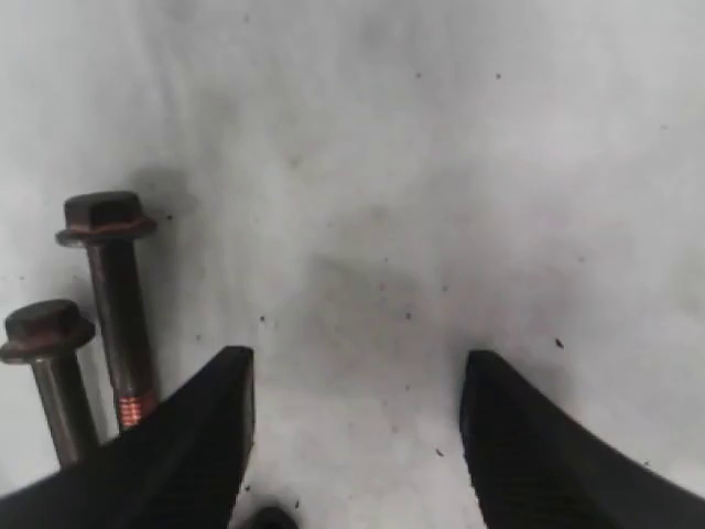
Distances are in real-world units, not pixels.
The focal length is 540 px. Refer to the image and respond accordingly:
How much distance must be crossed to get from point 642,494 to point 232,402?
6.5 cm

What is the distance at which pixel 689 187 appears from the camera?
11.9 cm

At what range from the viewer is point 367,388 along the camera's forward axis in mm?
139

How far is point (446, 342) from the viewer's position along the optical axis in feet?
0.439

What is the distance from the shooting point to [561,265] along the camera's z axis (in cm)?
12.6

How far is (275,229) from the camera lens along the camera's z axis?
0.443ft

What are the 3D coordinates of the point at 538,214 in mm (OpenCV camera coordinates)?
(42, -6, 124)

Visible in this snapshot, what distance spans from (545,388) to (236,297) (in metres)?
0.080

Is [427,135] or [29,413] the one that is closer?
[427,135]

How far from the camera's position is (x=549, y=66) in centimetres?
11.8

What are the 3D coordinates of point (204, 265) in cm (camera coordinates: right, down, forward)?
(-3.8, 0.6, 14.0)

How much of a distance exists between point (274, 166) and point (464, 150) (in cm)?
4.5

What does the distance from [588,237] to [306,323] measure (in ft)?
0.230

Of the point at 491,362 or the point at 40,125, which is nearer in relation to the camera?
the point at 491,362

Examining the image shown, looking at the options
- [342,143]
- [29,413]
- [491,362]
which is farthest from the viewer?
[29,413]

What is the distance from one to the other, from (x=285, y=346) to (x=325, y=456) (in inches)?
1.25

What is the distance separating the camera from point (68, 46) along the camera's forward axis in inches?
5.30

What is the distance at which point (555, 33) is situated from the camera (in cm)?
11.7

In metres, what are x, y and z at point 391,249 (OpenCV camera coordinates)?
(0.009, 0.002, 0.131)

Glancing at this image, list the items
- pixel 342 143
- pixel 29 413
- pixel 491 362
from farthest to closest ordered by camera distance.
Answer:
pixel 29 413 → pixel 342 143 → pixel 491 362

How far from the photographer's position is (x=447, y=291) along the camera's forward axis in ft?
0.430

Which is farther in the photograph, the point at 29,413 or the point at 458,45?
the point at 29,413

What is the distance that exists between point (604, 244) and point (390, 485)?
8.1cm
